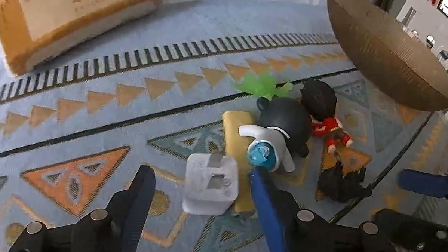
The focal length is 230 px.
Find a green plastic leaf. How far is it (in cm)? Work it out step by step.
Position in the image: (260, 84)
Edges: (240, 79), (292, 88)
Span in pixels = √((292 - 240)² + (88 - 79)²) = 53 px
True span ≈ 4.8 cm
Distance = focal length · true span / span in pixels = 230 · 4.8 / 53 = 20.8 cm
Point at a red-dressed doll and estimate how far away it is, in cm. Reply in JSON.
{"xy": [322, 112], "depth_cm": 17.3}
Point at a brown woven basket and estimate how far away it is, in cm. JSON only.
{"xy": [386, 57], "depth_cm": 17.6}
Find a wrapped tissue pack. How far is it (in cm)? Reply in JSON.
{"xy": [76, 8], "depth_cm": 18.2}
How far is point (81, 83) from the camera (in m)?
0.18
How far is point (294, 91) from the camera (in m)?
0.21
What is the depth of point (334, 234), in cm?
6.3
